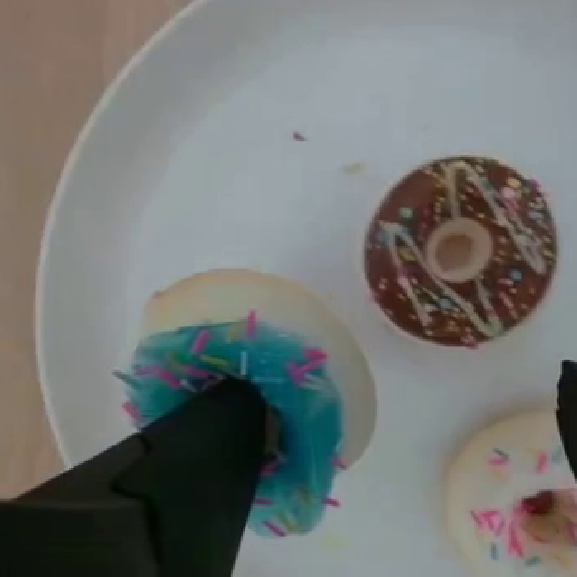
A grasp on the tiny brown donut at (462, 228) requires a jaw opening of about 4.4 centimeters.
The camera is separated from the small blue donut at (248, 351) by 8.8 centimeters.
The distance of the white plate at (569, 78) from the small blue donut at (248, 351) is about 10.6 centimeters.
